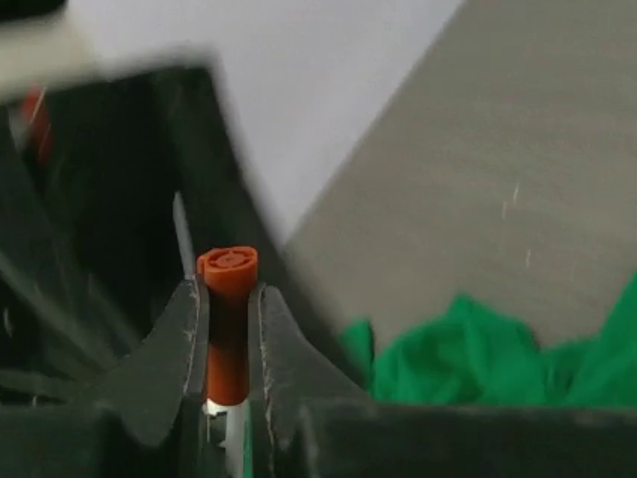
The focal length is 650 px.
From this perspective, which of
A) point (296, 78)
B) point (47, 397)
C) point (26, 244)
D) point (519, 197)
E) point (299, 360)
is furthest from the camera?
point (296, 78)

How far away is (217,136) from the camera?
0.663 feet

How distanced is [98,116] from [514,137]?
1.400ft

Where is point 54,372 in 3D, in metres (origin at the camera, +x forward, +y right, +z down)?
(0.174, -0.073, 0.037)

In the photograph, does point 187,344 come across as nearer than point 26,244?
Yes

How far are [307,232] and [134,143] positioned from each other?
48.2 centimetres

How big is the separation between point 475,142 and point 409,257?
0.389 feet

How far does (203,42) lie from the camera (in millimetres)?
676

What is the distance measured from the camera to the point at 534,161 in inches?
20.42

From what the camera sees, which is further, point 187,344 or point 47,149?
point 47,149

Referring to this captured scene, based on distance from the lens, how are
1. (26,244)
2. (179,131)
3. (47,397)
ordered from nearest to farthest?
(26,244), (47,397), (179,131)

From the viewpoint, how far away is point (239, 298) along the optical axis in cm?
12.7

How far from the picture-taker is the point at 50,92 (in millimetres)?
178

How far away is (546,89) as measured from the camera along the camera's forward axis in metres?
0.554

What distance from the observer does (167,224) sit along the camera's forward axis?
0.713ft

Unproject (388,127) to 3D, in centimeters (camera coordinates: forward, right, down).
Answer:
(68.1, 7.0, -11.6)

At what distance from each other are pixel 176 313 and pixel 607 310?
0.356 metres

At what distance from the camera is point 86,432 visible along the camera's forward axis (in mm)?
33

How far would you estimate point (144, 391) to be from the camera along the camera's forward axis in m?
0.082

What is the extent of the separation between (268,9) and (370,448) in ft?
2.355

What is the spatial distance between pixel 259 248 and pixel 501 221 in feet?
1.158

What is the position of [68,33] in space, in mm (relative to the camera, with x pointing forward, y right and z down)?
(195, -79, -65)

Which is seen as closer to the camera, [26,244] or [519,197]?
[26,244]
